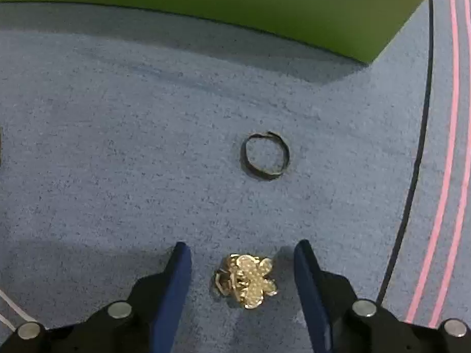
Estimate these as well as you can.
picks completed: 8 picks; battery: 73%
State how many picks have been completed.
8 picks have been completed.
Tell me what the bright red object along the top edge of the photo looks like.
The object along the top edge is green rather than red, and it looks like a flat-sided box or block.
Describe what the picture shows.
Two dark gripper fingers sit on either side of a small shiny gold ornament on a grey-blue surface, with a thin open ring beyond it, a green object at the top and black and pink lines on the right.
What's the actual width across the gold flower-shaped brooch at x=248, y=279?
0.026 meters.
Find the distance between the gold flower-shaped brooch at x=248, y=279 and the camera.
0.121 meters.
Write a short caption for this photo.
A gripper reaches toward a small gold ornament on a grey-blue surface, with a thin ring lying nearby.
